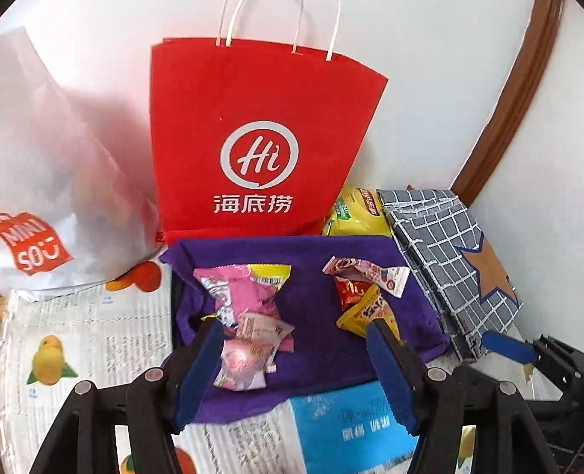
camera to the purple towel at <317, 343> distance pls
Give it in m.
Approximately 0.291 meters
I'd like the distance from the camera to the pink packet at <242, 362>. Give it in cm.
Approximately 21.2 centimeters
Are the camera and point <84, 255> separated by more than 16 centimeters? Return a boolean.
True
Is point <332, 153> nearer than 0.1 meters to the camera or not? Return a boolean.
False
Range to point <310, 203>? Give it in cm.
Approximately 33.4 centimeters
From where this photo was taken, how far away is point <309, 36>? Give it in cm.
Approximately 27.1 centimeters
